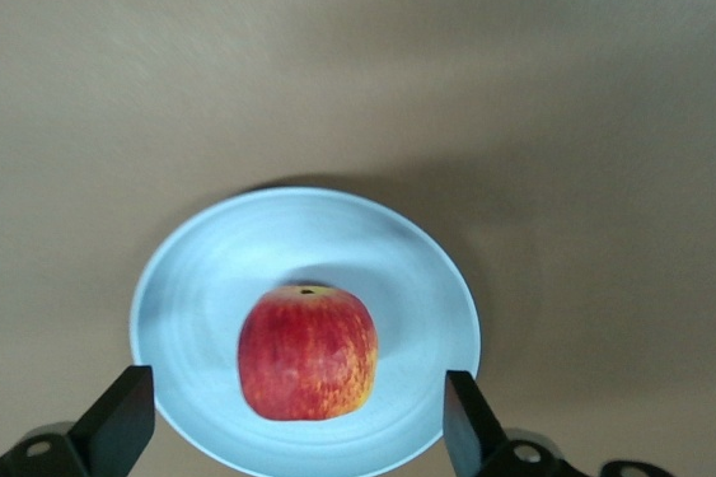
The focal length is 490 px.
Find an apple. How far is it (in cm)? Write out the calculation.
Pixel: (307, 354)
Endpoints: (238, 352), (377, 352)
Span in pixels = 377 − 238 = 139 px
Real span ≈ 6.7 cm
Distance from the camera = focal length × real span ÷ span in pixels = 490 × 6.7 ÷ 139 = 23.6 cm
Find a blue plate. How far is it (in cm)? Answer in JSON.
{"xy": [195, 283], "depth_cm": 28.6}
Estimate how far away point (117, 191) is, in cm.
27.9
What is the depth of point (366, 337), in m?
0.240
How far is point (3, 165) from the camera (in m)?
0.278
